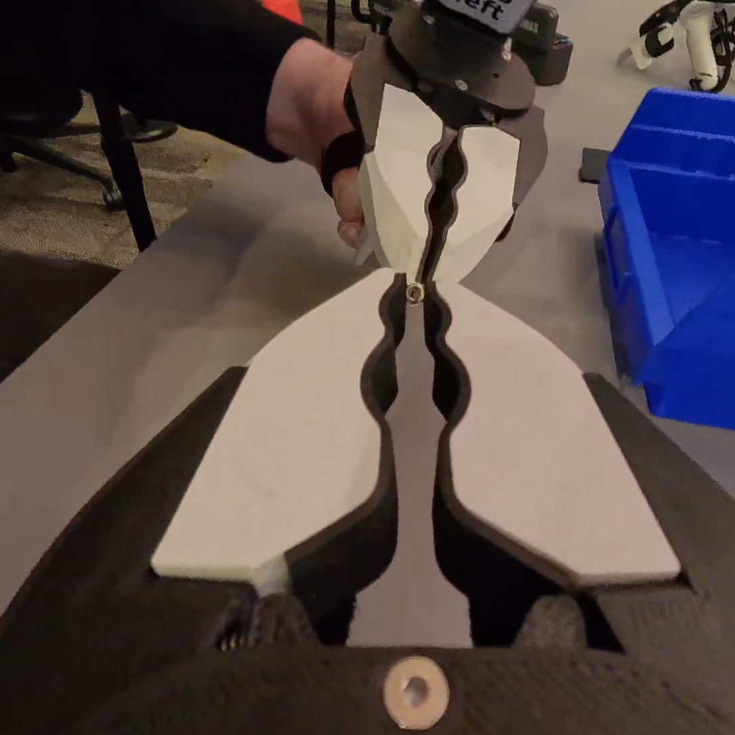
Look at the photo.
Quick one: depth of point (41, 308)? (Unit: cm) 35.0 centimetres
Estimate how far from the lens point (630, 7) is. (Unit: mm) 1002 millimetres
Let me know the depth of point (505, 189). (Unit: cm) 20.6 centimetres
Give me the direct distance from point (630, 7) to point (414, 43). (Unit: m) 1.118 metres
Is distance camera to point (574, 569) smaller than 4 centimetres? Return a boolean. false
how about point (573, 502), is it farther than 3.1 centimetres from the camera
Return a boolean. true
